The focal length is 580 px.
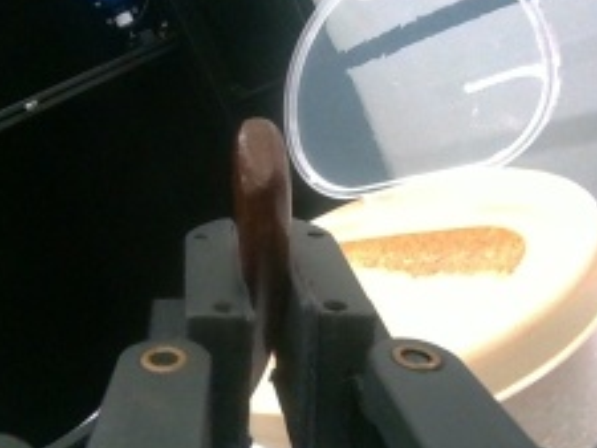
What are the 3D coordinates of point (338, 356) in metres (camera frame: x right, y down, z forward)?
(0.005, 0.018, 0.080)

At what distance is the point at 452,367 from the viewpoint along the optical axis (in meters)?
0.074

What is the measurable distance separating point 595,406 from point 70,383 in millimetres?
1235

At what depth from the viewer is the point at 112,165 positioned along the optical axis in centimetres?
137.6

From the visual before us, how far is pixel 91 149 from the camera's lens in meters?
1.333

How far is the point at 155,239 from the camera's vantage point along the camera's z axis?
57.36 inches

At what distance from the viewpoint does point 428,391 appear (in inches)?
2.68

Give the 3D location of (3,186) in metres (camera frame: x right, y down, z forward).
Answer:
(-0.640, -0.082, 1.169)

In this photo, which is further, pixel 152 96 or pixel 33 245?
pixel 152 96

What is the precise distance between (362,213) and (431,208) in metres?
0.044

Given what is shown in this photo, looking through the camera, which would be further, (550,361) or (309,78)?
(309,78)

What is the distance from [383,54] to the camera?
0.341 m

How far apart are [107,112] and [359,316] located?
1.408 meters

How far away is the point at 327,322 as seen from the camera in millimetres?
78

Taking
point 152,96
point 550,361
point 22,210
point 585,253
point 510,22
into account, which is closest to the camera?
point 550,361

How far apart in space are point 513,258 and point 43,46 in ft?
4.204

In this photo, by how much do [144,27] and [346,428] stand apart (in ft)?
5.116

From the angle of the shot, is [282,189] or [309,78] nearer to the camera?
[282,189]

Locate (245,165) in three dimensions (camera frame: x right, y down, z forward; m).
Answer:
(-0.008, -0.009, 0.089)

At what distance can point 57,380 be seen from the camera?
1.234m

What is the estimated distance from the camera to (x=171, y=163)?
59.16 inches

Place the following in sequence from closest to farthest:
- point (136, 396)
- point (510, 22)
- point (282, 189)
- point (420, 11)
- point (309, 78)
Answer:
point (136, 396), point (282, 189), point (510, 22), point (420, 11), point (309, 78)

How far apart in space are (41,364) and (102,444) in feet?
4.312
